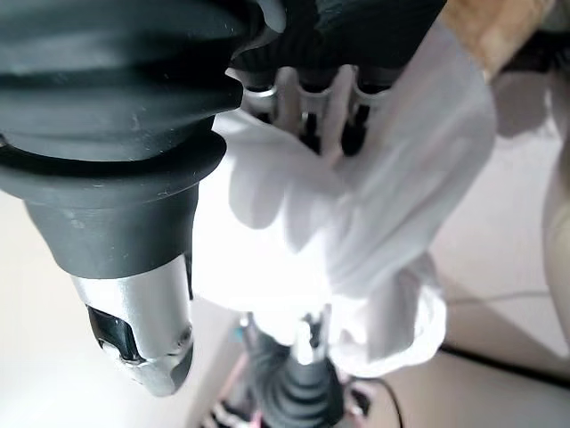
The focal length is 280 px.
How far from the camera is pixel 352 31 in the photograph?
8.6 centimetres

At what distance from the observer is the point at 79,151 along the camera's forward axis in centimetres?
5.2

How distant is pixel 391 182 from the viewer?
14.8 centimetres

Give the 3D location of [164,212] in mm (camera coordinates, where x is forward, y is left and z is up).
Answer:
(67, 25, 4)

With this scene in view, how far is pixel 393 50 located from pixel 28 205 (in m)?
0.112

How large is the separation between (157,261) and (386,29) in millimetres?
95

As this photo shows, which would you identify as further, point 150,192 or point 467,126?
point 467,126

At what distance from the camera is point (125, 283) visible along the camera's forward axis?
0.238 feet

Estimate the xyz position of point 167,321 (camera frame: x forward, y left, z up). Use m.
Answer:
(0.083, 0.030, -0.028)

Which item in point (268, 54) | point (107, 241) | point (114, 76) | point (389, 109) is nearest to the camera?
point (114, 76)

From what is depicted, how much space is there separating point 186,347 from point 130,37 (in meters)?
0.084

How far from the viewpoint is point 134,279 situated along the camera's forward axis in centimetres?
7.3

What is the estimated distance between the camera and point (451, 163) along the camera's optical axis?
0.500 feet

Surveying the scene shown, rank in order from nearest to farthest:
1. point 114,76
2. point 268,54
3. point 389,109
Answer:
point 114,76 < point 268,54 < point 389,109

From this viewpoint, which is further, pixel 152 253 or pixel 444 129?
pixel 444 129

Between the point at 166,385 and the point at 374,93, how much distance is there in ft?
0.439

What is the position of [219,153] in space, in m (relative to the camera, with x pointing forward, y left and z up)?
(0.066, 0.012, 0.017)

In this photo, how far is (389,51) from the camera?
0.304 feet

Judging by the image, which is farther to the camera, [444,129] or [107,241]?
[444,129]

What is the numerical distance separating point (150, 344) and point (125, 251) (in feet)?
0.105

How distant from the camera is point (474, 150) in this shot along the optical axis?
0.153 metres

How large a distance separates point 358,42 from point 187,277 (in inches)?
3.58

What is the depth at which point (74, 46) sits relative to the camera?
42mm
